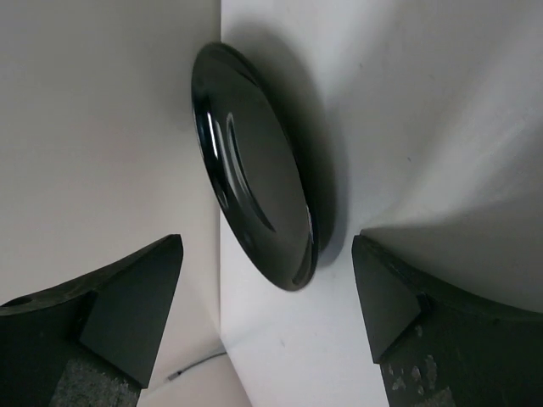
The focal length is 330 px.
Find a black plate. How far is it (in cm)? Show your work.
Location: (246, 144)
Opposite edges: (212, 44), (294, 290)
Apparent span = √((294 − 212)² + (290 − 44)²) = 259 px
Physical span ≈ 14.3 cm
Distance = focal length × physical span / apparent span = 330 × 14.3 / 259 = 18.2 cm
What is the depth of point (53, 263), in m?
0.30
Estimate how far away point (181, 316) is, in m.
0.60
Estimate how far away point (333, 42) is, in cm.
11.6
